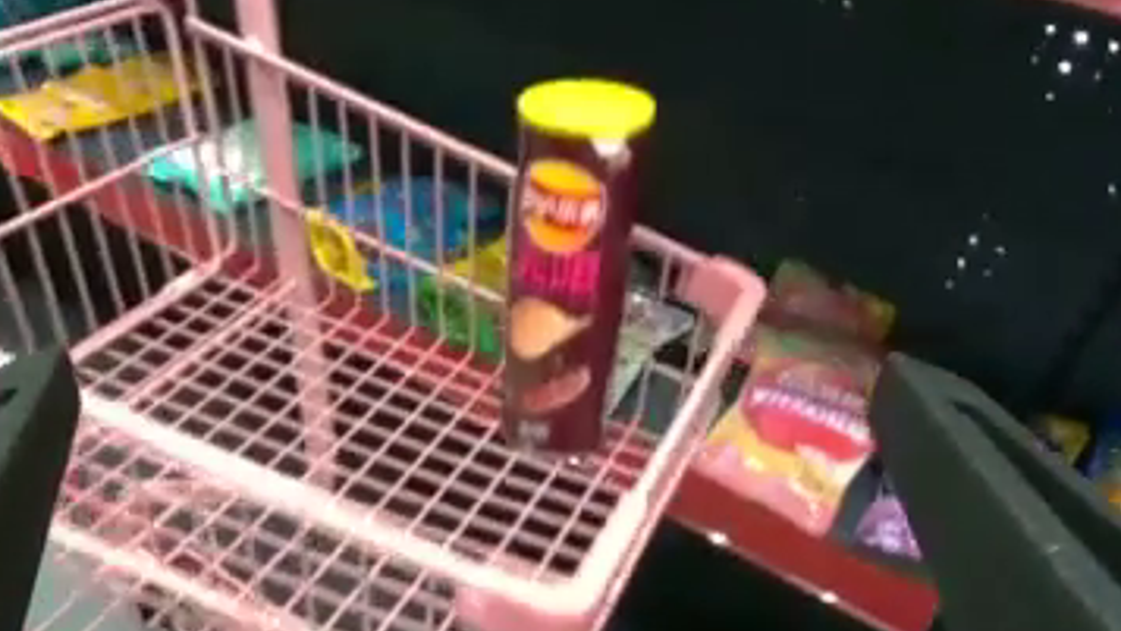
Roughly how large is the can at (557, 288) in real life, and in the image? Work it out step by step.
Real size ≈ 20.7 cm
Endpoints: (534, 447), (589, 80)
Size in pixels = sqrt((589 - 534)^2 + (447 - 80)^2) = 371 px
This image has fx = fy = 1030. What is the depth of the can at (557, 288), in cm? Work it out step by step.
Depth = focal length * real size / size in pixels = 1030 * 20.7 / 371 = 57.5 cm
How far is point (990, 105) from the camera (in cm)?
80.6
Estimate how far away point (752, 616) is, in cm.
109.6
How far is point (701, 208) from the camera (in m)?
0.98
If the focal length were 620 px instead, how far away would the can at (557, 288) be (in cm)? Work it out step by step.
Depth = focal length * real size / size in pixels = 620 * 20.7 / 371 = 34.6 cm
